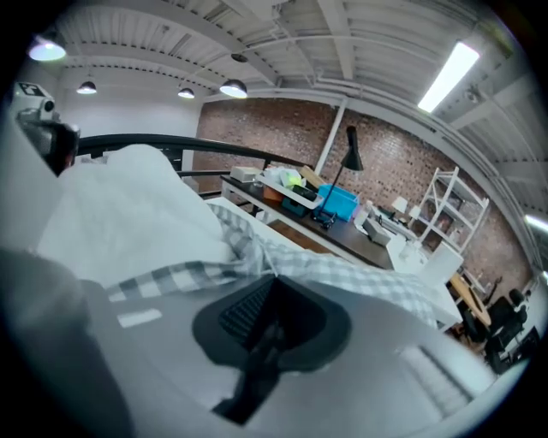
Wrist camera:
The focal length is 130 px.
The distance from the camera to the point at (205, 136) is 458.5cm.
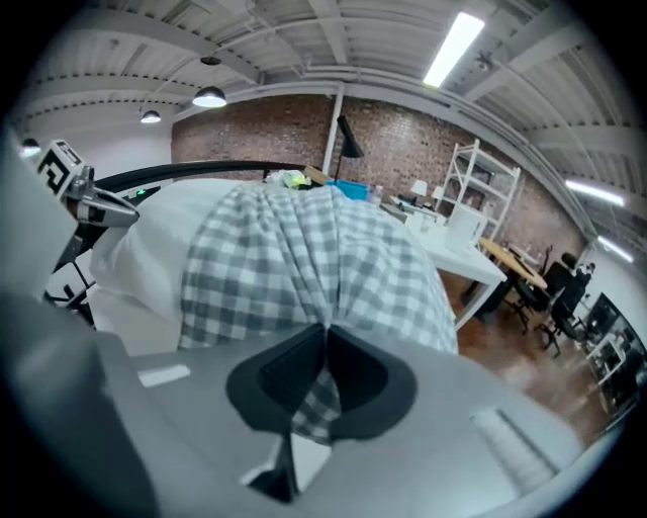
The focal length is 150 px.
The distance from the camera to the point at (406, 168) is 227.1cm.
